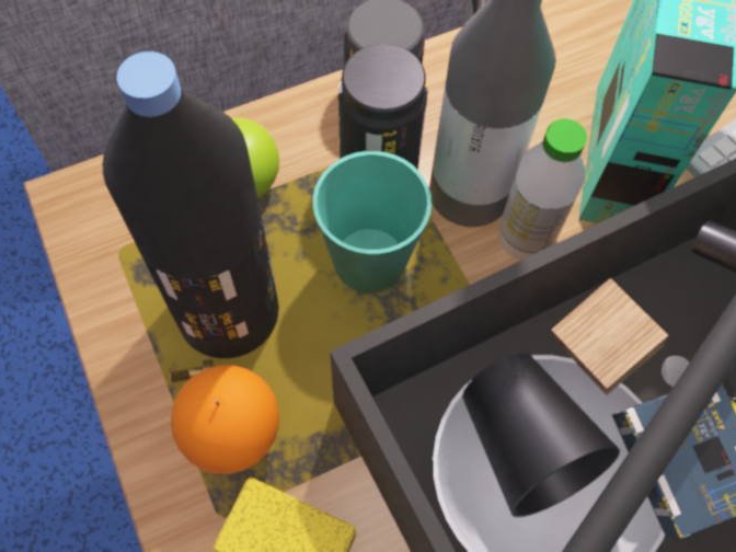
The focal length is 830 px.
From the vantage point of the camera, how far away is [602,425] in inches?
25.44

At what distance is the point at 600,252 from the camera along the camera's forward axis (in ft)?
2.101

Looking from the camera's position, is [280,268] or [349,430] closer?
[349,430]

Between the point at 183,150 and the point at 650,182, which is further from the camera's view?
the point at 650,182

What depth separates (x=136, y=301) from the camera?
711 mm

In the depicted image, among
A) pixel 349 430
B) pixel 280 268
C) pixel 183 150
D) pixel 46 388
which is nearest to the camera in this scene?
pixel 183 150

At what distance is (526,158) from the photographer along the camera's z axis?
0.643 metres

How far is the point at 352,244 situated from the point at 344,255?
92mm

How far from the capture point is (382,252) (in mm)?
620

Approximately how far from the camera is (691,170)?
0.771 m

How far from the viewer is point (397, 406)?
0.671 meters

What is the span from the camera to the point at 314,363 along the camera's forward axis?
2.262 feet

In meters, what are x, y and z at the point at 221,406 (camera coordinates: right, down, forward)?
(-0.105, 0.094, 0.595)

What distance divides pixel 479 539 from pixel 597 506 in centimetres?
9.8

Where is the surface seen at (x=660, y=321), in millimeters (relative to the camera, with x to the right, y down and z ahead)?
(249, 39, 708)

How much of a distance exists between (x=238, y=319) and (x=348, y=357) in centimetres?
10.7

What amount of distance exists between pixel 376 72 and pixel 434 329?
0.211 metres

